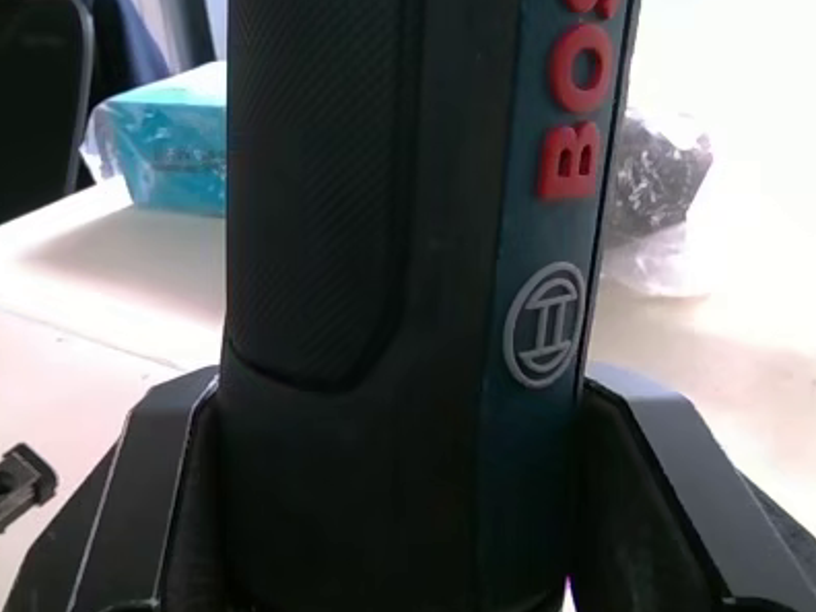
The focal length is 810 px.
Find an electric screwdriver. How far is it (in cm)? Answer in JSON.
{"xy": [433, 17], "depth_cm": 5.8}
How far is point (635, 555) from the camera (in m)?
0.07
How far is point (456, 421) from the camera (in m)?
0.07
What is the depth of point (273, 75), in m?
0.07
